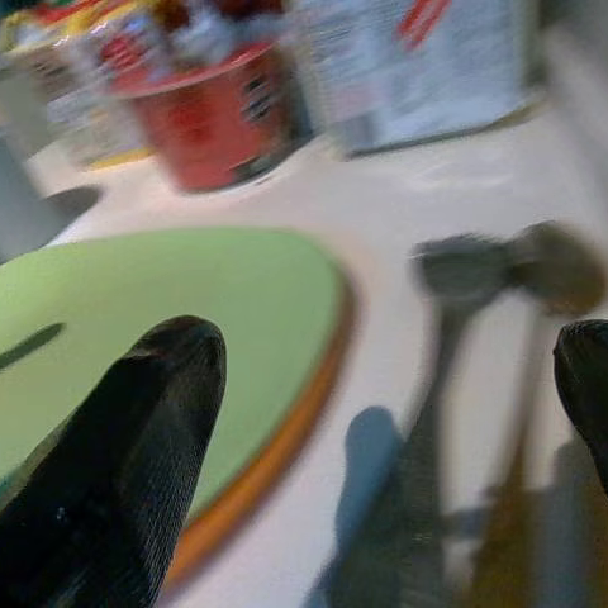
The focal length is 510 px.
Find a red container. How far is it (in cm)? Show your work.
Position in the image: (214, 120)
Edge pixels: (149, 138), (283, 104)
Span in the image = √((283 − 149)² + (138 − 104)²) = 138 px
Real span ≈ 10.1 cm
Distance = focal length × real span / span in the image = 510 × 10.1 / 138 = 37.3 cm
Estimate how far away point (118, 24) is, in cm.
42.2
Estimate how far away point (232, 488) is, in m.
0.159
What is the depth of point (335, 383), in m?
0.194
